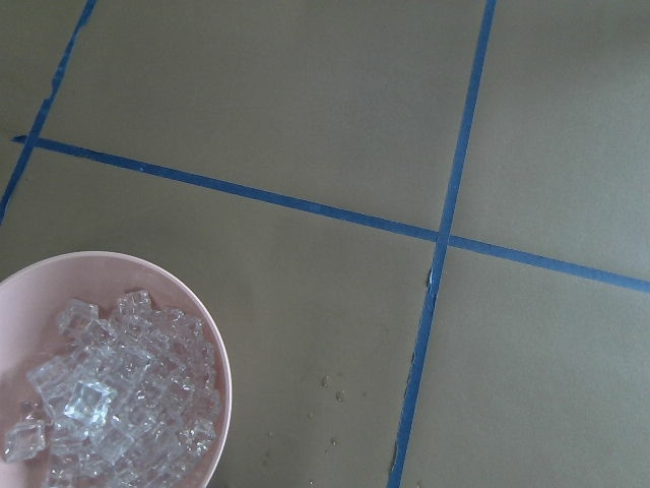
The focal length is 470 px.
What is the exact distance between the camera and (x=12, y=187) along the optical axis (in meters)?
0.441

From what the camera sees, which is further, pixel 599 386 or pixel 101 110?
pixel 101 110

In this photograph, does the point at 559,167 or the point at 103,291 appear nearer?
the point at 103,291

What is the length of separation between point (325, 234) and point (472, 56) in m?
0.235

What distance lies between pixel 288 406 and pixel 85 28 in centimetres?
42.5

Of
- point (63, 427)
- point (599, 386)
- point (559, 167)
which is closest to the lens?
point (63, 427)

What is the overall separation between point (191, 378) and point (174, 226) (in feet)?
0.468

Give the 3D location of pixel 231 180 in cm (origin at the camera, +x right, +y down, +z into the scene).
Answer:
(-9.0, -5.8, 44.2)

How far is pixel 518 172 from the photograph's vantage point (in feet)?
1.449

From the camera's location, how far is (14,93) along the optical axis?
0.463 metres

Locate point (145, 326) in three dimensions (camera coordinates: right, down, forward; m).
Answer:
(-0.143, 0.067, 0.373)

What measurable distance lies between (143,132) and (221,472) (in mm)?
315

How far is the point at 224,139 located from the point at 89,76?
15.4cm

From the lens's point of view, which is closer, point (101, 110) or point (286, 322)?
point (286, 322)

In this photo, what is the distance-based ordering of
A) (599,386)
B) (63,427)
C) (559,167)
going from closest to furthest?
(63,427) < (599,386) < (559,167)

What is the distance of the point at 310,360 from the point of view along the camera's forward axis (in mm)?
404

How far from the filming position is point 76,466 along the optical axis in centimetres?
34.4

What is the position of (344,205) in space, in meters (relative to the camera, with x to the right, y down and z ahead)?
(0.017, -0.034, 0.436)

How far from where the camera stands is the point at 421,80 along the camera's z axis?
46.3 centimetres

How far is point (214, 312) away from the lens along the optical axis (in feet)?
1.358

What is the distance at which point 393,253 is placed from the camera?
0.425m

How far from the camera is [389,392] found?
0.398 m

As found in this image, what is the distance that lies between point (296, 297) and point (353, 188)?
0.376 ft
